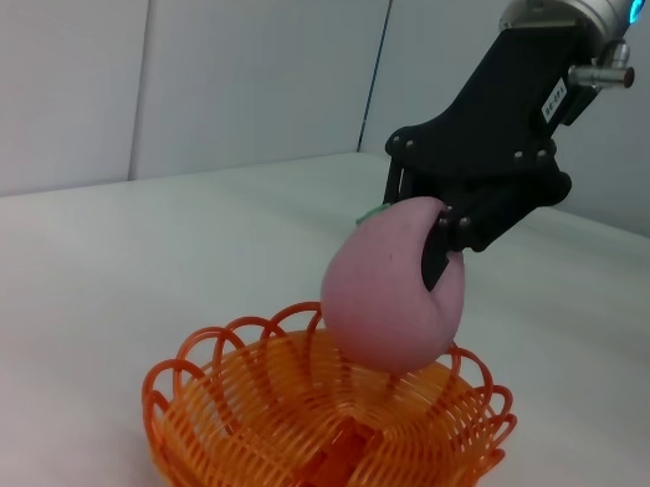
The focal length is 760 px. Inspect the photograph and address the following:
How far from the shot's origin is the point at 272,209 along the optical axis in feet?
2.008

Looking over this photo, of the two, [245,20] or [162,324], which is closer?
[162,324]

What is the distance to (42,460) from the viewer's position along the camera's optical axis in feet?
0.893

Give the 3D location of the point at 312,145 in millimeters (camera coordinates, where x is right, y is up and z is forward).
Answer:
(-13, 104, 803)

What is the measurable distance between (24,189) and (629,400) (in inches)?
16.09

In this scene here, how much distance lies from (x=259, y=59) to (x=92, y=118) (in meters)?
0.184

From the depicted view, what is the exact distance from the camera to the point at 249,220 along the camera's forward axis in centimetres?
57.3

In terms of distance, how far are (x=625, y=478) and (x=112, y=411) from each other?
219 mm

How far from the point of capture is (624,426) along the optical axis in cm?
37.8

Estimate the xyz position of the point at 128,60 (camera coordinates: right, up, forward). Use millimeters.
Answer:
(-146, 136, 561)

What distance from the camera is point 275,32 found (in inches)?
26.97

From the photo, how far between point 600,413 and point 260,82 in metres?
0.432

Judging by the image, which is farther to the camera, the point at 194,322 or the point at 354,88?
the point at 354,88

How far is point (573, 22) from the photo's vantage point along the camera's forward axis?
298 mm

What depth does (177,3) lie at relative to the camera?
1.901 ft

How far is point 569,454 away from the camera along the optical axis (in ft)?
1.129

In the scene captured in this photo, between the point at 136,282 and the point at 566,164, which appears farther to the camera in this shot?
the point at 566,164
